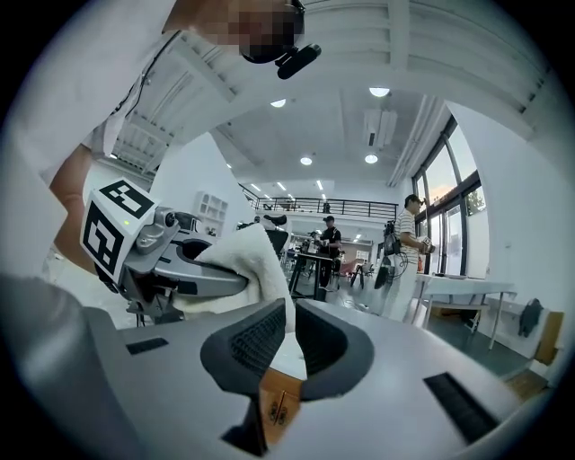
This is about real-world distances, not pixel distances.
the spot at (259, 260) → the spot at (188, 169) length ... 412 cm
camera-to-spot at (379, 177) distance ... 631 cm
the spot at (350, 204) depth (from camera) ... 693 cm
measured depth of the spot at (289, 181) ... 797 cm
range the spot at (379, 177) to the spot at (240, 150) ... 803 cm
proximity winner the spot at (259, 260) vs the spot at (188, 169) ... the spot at (259, 260)
